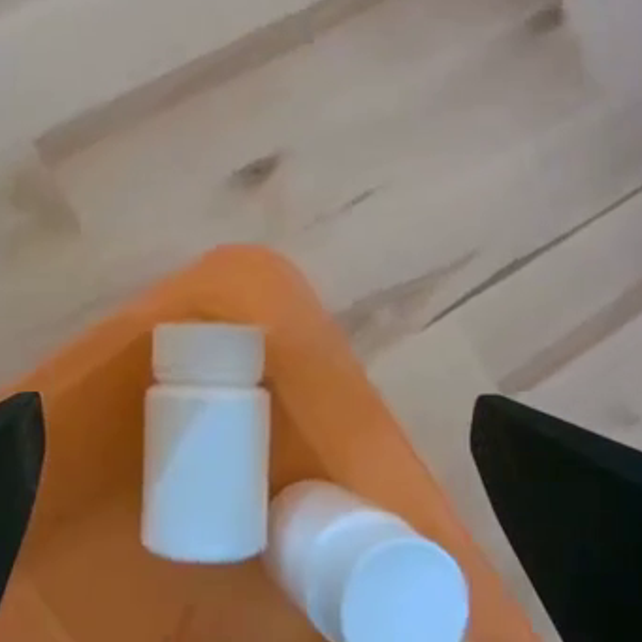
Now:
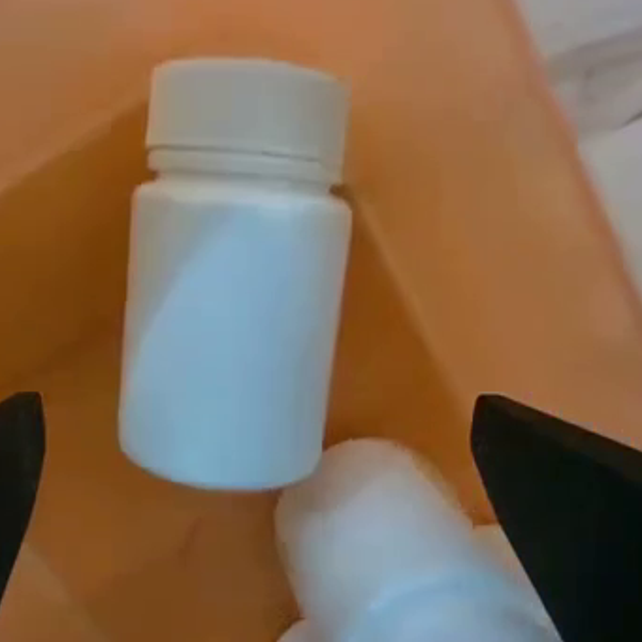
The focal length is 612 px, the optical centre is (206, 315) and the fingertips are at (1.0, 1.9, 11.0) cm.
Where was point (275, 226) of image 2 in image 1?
[231, 406]
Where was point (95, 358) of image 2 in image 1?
[110, 505]
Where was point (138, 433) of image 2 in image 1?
[161, 533]
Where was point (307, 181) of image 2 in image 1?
[244, 381]
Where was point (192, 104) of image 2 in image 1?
[178, 346]
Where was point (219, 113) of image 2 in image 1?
[197, 353]
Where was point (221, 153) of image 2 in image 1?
[195, 369]
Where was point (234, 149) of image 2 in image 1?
[202, 367]
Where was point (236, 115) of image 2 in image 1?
[206, 354]
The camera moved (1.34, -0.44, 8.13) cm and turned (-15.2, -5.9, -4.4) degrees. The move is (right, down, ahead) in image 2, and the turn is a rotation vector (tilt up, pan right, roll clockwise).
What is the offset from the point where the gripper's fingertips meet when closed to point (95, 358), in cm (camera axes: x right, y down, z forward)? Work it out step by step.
Match in image 1: (110, 505)
Lens distortion: small
Without the rotation = (110, 505) rotated by (15.2, 5.9, 4.4) degrees = (169, 331)
Disparity in x = 169 - 95 = 74 px
Pixels from centre = 169 - 206 = -37 px
Depth = (focal length * move right - pixels from centre * move ahead) / disparity = (612 * 1.34 - (-37) * 8.13) / 74 = (820.08 - (-300.81)) / 74 = 1120.89 / 74 = 15.1 cm
Right of the camera = (x - centre x) * depth / focal length = (95 - 206) * 15.1 / 612 = -2.7 cm
Down from the camera = (y - centre y) * depth / focal length = (358 - 315) * 15.1 / 612 = 1.1 cm
From the fingertips = (right, down, depth) - fingertips = (-2.7, 1.1, 15.1) - (1.0, 1.9, 11.0) = (-3.7, -0.8, 4.1) cm
Would closing now pinch that exact spot? no
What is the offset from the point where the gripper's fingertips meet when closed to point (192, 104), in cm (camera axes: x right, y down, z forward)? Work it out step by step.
Match in image 1: (178, 346)
Lens distortion: small
Without the rotation = (178, 346) rotated by (15.2, 5.9, 4.4) degrees = (245, 182)
Disparity in y = 182 - 104 = 78 px
Pixels from centre = 182 - 315 = -133 px
Depth = (focal length * move down - pixels from centre * move ahead) / disparity = (612 * (-0.44) - (-133) * 8.13) / 78 = (-269.28 - (-1081.29)) / 78 = 812.01 / 78 = 10.4 cm
Right of the camera = (x - centre x) * depth / focal length = (192 - 206) * 10.4 / 612 = -0.2 cm
Down from the camera = (y - centre y) * depth / focal length = (104 - 315) * 10.4 / 612 = -3.6 cm
From the fingertips = (right, down, depth) - fingertips = (-0.2, -3.6, 10.4) - (1.0, 1.9, 11.0) = (-1.2, -5.5, -0.6) cm
Would closing now pinch that exact spot? no
